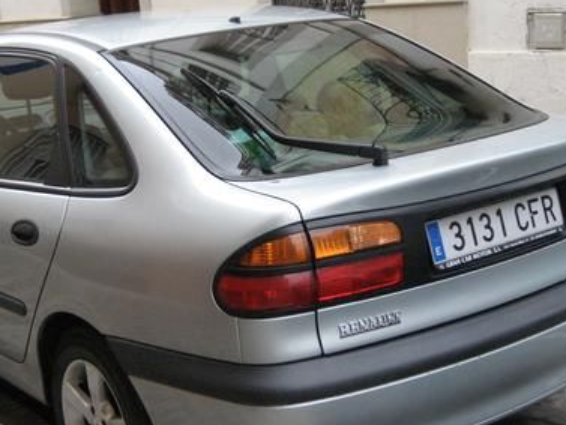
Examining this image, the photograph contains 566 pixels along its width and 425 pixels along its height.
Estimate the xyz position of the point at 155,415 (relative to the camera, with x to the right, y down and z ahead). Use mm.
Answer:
(-361, 574, 3259)

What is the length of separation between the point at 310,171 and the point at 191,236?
1.31 ft

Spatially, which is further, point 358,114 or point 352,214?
point 358,114

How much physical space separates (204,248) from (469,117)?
123 cm

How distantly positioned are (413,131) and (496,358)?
82 cm

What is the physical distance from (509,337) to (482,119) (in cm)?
91

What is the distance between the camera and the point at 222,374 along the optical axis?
9.93 feet

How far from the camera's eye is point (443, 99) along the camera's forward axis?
398 centimetres

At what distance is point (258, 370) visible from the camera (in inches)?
117

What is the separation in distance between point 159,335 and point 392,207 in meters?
0.73

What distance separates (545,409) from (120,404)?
165 centimetres

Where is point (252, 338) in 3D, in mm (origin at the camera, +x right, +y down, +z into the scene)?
(-77, 324, 2974)

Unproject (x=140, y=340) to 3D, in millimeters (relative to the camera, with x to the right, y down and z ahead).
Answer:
(-404, 361, 3259)

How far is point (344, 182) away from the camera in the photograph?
3.14 meters

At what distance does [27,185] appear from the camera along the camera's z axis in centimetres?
388

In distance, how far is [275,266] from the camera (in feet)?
9.70

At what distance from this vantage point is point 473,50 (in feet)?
32.2

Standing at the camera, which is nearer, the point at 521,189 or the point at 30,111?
the point at 521,189

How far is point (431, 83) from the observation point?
161 inches

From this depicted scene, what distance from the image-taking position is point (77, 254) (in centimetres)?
349
